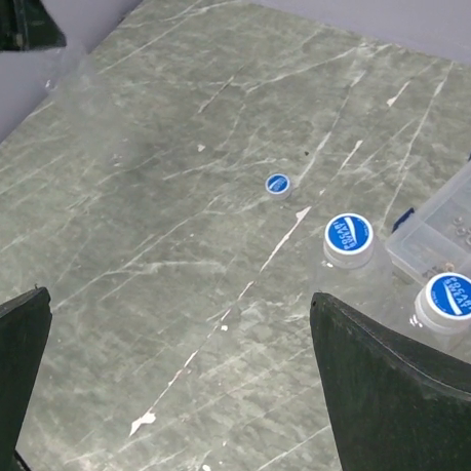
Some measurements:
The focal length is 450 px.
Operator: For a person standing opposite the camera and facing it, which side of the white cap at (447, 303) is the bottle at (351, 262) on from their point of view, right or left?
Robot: right
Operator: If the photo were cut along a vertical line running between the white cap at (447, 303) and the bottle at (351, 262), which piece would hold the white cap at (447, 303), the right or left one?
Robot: right
